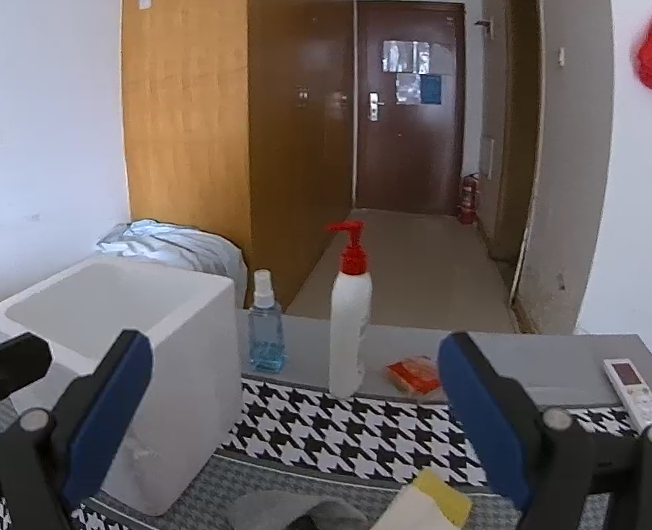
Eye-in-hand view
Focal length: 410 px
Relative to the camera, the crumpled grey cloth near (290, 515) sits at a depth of 25.2 centimetres.
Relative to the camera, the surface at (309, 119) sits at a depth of 216.5 centimetres.
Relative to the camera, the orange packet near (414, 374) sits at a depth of 45.8 centimetres.
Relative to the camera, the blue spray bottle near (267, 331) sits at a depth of 47.6 centimetres.
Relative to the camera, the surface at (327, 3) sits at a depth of 226.6 centimetres.
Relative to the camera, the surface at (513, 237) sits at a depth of 267.8 centimetres.
